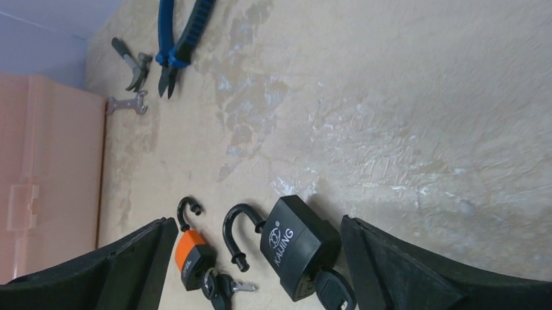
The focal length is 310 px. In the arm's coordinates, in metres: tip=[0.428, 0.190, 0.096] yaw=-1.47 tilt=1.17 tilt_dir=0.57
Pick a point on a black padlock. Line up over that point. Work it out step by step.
Black padlock: at (300, 238)
Going straight down, the gripper lands at: (346, 215)
Error right in the picture ≈ -0.016 m
Error up in the picture ≈ -0.015 m
Picture right, in the arm's axes = (cos(yaw), sin(yaw)) = (cos(-1.47), sin(-1.47)) = (0.101, -0.995)
Picture up, in the arm's axes = (-sin(yaw), cos(yaw)) = (0.995, 0.101)
Move = error right × picture right + error up × picture up = -0.016 × (0.101, -0.995) + (-0.015) × (0.995, 0.101) = (-0.017, 0.014) m
Target = tip + move = (0.428, 0.190) + (-0.017, 0.014) = (0.411, 0.204) m
Distance to move = √((-0.017)² + 0.014²) = 0.022 m
Lined up before moving (within 0.02 m)? 0.022 ≥ 0.02, so no
